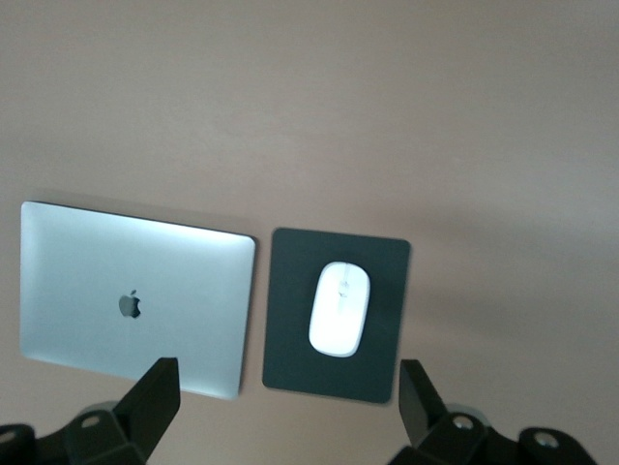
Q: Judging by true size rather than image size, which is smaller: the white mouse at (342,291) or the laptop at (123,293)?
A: the white mouse
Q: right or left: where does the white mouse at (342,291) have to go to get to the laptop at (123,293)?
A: left
